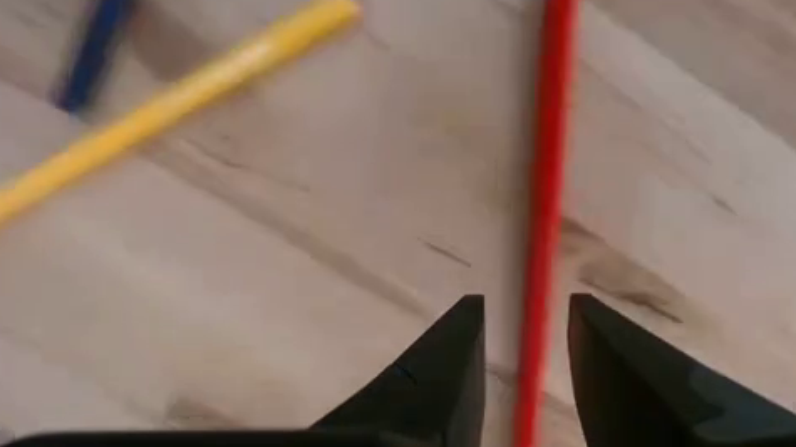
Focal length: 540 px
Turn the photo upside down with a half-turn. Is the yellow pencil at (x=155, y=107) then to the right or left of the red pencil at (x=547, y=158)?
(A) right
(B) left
A
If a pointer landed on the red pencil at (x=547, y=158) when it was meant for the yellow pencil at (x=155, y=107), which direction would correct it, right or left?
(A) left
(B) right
A
